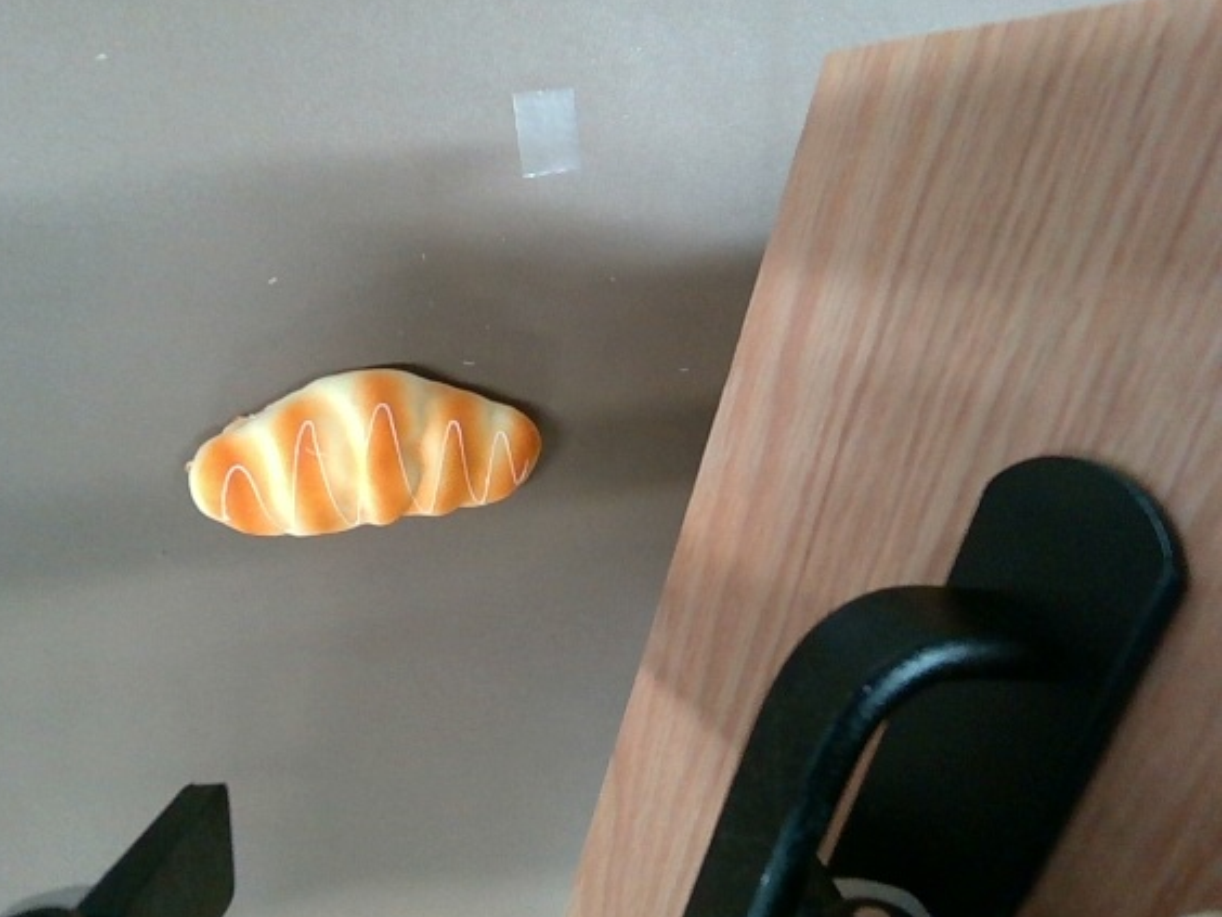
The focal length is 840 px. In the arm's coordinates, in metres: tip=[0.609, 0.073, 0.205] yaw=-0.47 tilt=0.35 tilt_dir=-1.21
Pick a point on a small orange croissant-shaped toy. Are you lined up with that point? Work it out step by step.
Small orange croissant-shaped toy: pixel (367, 451)
Where the gripper would land: (380, 454)
Offset right in the picture ≈ -0.005 m
Offset up in the picture ≈ 0.001 m
Picture right, in the arm's axes = (cos(yaw), sin(yaw)) = (cos(-0.47), sin(-0.47)) = (0.892, -0.453)
Picture up, in the arm's axes = (-sin(yaw), cos(yaw)) = (0.453, 0.892)
Move = offset right * picture right + offset up * picture up = -0.005 * (0.892, -0.453) + 0.001 * (0.453, 0.892) = (-0.004, 0.003) m
New position = tip + move = (0.609, 0.073) + (-0.004, 0.003) = (0.605, 0.076) m
Distance to move = sqrt((-0.004)^2 + 0.003^2) = 0.005 m
Lined up (within 0.02 m)? 0.005 < 0.02, so yes
